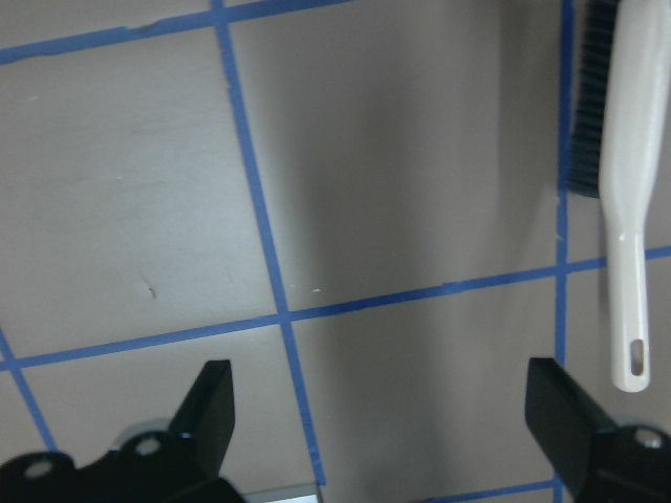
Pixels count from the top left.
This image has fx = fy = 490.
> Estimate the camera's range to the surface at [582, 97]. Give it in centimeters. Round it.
37cm
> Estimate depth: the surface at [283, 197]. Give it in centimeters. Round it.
38cm
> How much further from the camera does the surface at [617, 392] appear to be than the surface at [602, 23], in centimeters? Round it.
12cm
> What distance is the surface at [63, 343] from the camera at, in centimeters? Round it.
42cm
